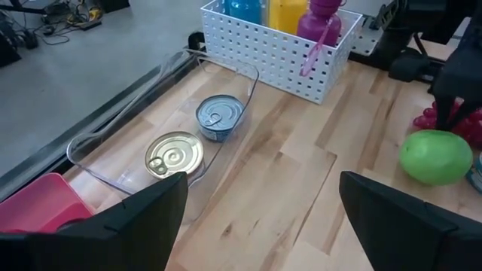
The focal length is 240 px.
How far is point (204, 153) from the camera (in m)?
0.385
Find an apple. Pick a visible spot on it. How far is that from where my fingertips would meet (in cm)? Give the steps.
Where the fingertips would meet: at (265, 180), depth ≈ 11.0 cm
Apple: at (435, 151), depth ≈ 32.6 cm
Forward = object depth - fingertip depth = 32.6 - 11.0 = 21.6 cm
Right of the fingertips ≈ 25.0 cm
Down from the fingertips ≈ 0.0 cm
Distance = √(forward² + right² + down²) = √(21.6² + 25.0² + 0.0²) = 33.0 cm
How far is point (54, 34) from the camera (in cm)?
239.7
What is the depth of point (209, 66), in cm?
56.4
